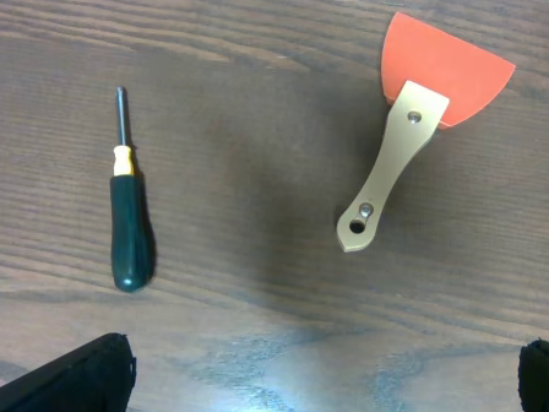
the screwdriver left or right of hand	Left
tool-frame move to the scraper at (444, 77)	8 centimetres right, then 4 centimetres up, then 23 centimetres forward
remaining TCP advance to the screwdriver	15 centimetres
